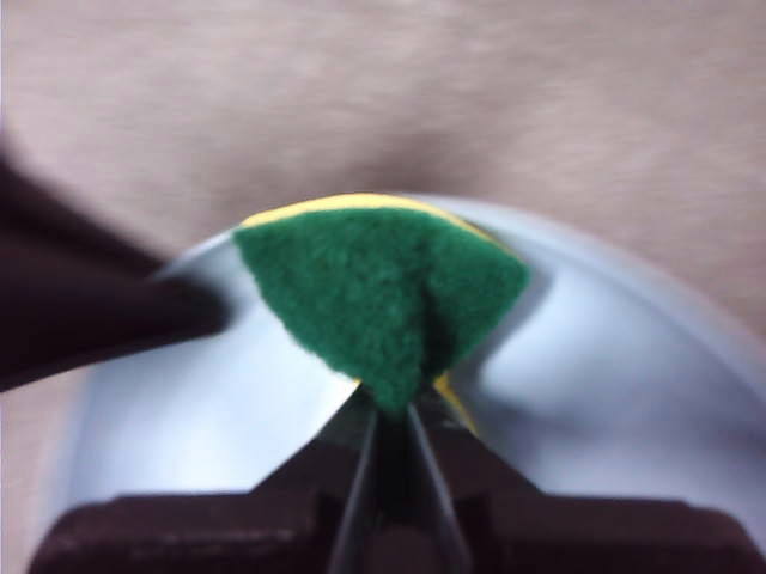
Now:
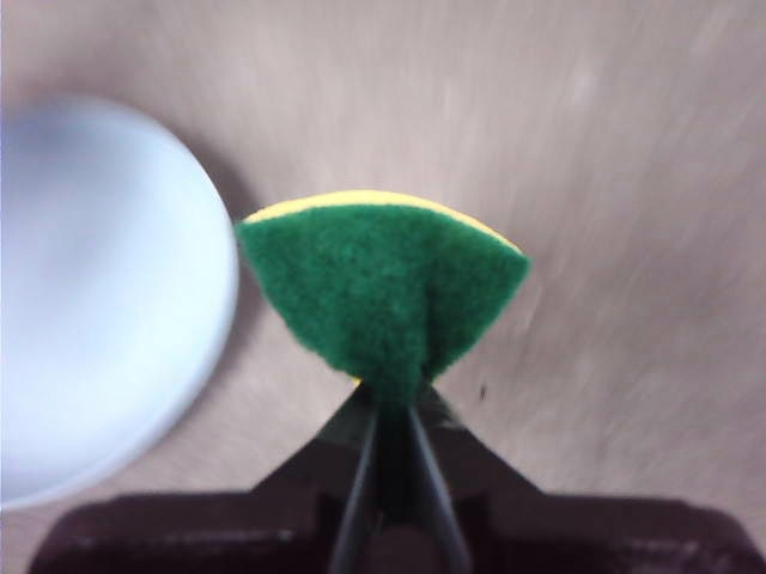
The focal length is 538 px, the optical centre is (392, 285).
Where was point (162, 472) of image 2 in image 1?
hidden
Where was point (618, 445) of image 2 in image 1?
out of view
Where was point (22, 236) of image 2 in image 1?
hidden
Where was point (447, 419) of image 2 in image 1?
on the gripper
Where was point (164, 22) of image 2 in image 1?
[490, 54]
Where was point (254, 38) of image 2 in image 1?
[578, 81]
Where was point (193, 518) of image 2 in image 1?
on the gripper
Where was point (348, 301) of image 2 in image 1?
moved
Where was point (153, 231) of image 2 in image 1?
hidden
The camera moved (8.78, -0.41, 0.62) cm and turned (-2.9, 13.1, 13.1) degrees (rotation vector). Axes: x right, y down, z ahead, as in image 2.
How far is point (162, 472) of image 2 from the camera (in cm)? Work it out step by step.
Match in image 1: hidden, so can't triangulate
Estimated depth ~ 25.4 cm
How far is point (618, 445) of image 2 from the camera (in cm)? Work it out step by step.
Match in image 1: out of view, so can't triangulate
Estimated depth ~ 24.8 cm
